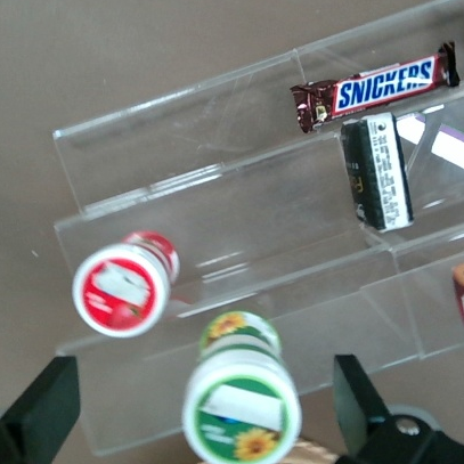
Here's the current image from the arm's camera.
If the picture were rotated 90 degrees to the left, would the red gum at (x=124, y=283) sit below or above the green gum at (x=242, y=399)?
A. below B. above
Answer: A.
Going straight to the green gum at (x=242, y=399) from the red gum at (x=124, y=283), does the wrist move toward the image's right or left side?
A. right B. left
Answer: A.
